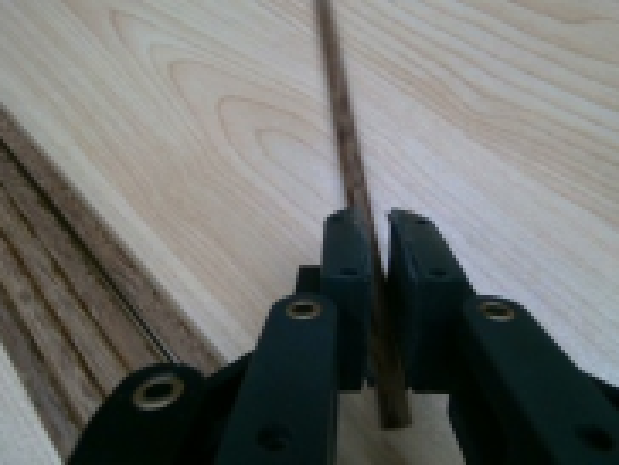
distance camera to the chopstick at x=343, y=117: 5.5 inches
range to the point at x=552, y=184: 4.7 inches
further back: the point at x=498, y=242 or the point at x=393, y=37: the point at x=393, y=37
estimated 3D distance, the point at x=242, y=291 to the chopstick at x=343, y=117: 2.6 inches
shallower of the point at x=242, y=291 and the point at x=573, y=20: the point at x=242, y=291
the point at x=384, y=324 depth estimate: 3.6 inches
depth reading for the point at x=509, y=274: 4.3 inches
